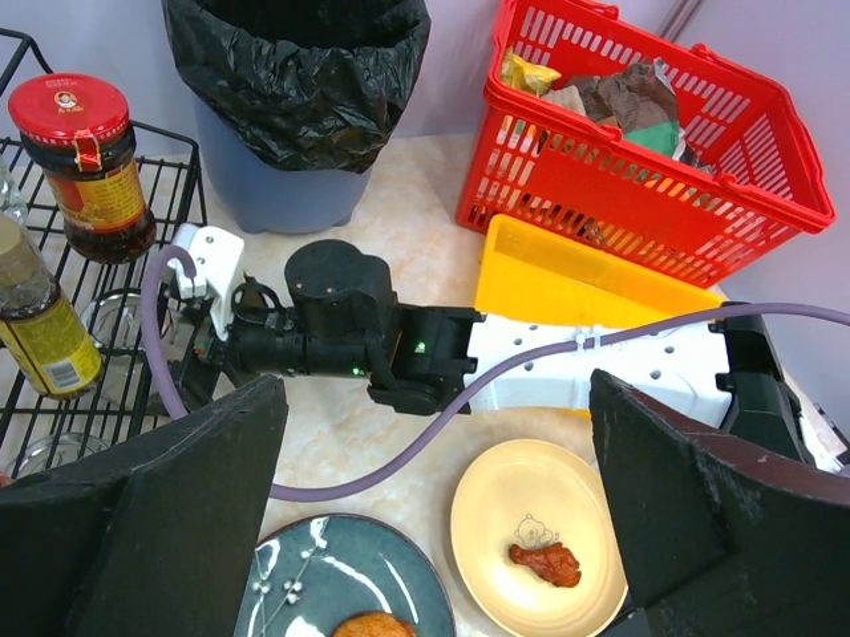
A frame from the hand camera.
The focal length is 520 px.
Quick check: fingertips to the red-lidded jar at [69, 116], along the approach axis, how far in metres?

0.225 m

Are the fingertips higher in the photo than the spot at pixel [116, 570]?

Yep

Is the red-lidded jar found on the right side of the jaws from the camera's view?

Nope

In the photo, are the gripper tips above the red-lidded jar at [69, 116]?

Nope

